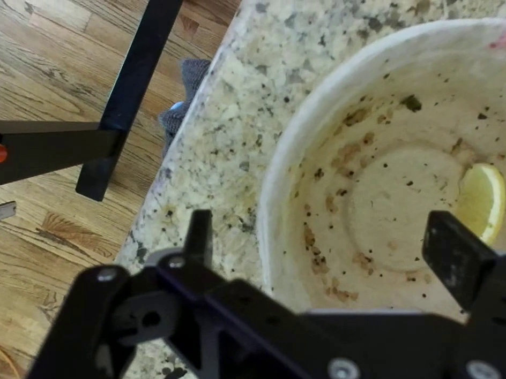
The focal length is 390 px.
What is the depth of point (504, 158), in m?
0.235
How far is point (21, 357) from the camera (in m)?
1.300
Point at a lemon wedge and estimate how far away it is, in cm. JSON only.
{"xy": [482, 200], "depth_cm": 23.8}
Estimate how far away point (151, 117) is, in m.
1.182
